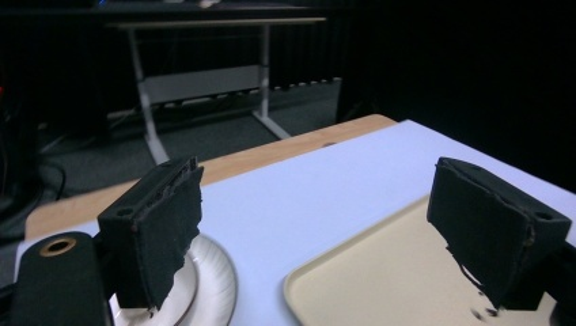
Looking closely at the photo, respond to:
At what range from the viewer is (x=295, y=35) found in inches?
95.43

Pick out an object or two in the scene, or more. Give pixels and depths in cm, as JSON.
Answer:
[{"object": "saucer", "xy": [213, 279], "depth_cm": 33.0}]

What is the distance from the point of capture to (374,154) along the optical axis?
61.3 cm

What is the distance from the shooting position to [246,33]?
81.92 inches

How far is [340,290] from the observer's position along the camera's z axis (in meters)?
0.344

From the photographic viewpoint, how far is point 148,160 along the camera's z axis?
164.8cm

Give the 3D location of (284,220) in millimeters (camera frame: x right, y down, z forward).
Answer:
(-5, 84, 435)

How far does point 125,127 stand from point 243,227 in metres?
1.874

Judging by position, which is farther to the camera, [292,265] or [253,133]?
[253,133]

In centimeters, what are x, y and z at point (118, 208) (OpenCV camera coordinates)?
(-3.8, 1.0, 6.7)

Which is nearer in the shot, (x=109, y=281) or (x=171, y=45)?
(x=109, y=281)

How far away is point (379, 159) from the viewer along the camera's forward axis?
0.597 m

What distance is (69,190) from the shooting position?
1.403m

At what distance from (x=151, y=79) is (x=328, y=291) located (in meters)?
1.637

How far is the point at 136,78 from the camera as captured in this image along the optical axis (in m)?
1.527

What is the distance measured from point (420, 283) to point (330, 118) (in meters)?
1.934

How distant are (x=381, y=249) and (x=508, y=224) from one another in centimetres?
35.1

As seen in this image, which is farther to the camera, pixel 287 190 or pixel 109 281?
pixel 287 190
